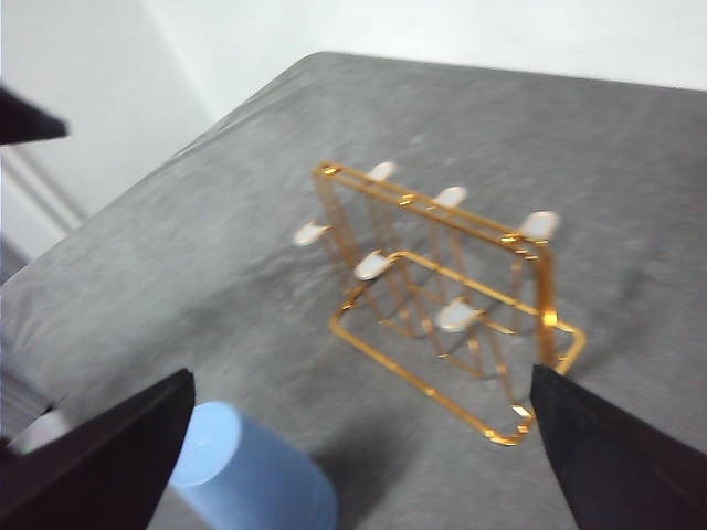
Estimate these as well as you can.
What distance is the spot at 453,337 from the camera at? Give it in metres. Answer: Approx. 0.492 m.
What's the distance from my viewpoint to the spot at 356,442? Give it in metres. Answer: Approx. 0.447 m.
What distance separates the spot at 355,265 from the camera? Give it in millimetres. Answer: Approx. 603 mm.
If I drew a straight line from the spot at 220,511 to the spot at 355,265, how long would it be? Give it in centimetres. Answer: Approx. 33.4 cm.
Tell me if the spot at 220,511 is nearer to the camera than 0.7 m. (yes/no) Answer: Yes.
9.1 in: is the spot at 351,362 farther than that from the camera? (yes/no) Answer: Yes.
